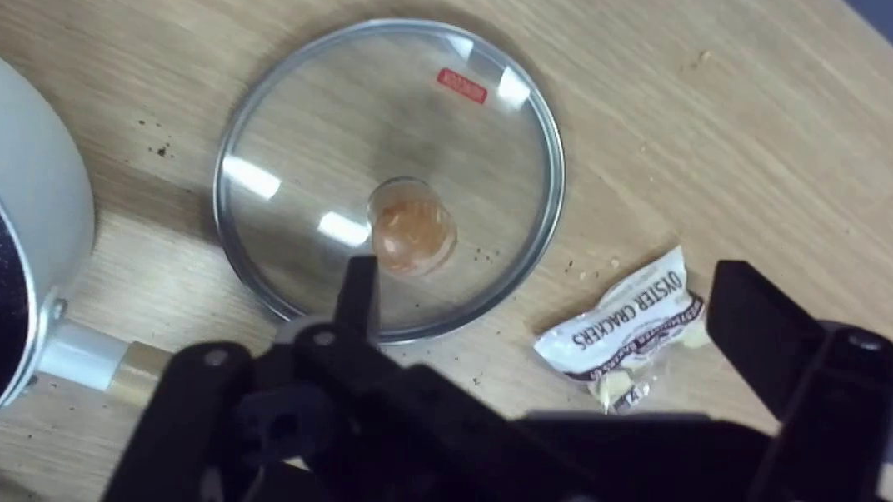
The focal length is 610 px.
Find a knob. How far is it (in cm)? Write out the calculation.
Location: (413, 233)
Endpoints: (372, 249), (443, 205)
Size in pixels = sqrt((443 - 372)**2 + (249 - 205)**2) = 84 px
True size ~ 3.5 cm
Distance from the camera = focal length * true size / size in pixels = 610 * 3.5 / 84 = 25.4 cm
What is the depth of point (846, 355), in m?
0.110
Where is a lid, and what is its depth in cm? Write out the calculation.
Location: (390, 160)
Endpoints: (222, 137), (560, 218)
Size in pixels = sqrt((560 - 222)**2 + (218 - 137)**2) = 348 px
True size ~ 17.5 cm
Distance from the camera = focal length * true size / size in pixels = 610 * 17.5 / 348 = 30.7 cm
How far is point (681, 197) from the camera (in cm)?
34.5
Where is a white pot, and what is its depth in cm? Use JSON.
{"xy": [10, 141], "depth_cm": 20.9}
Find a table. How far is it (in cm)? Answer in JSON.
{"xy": [760, 185], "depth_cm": 35.3}
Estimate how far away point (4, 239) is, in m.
0.271
